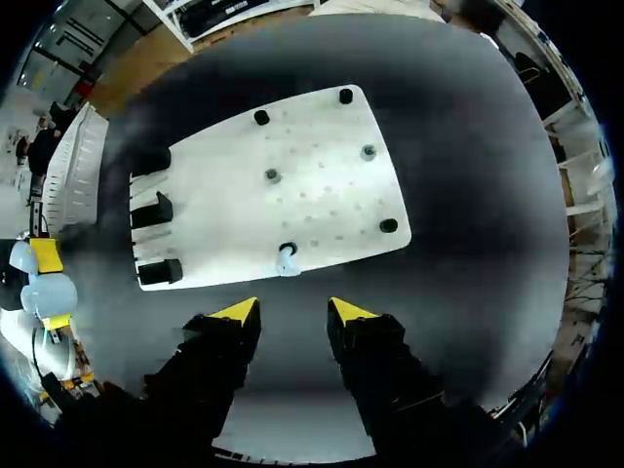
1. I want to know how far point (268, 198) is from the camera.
0.171 meters
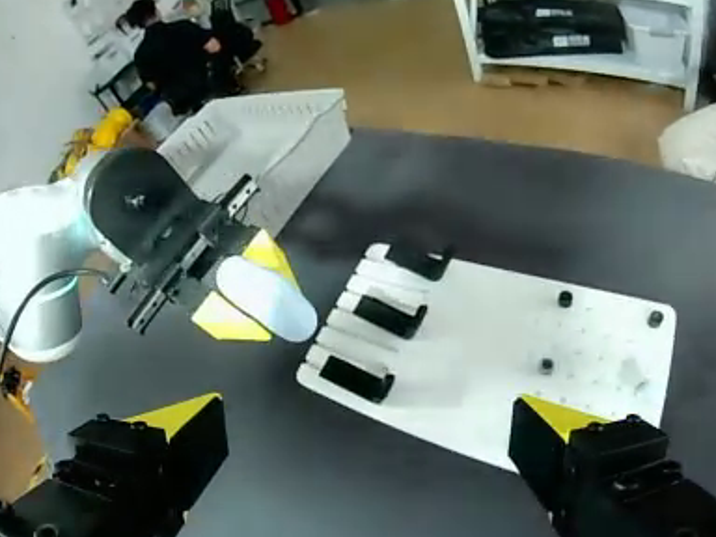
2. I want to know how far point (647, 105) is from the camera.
1.342 meters
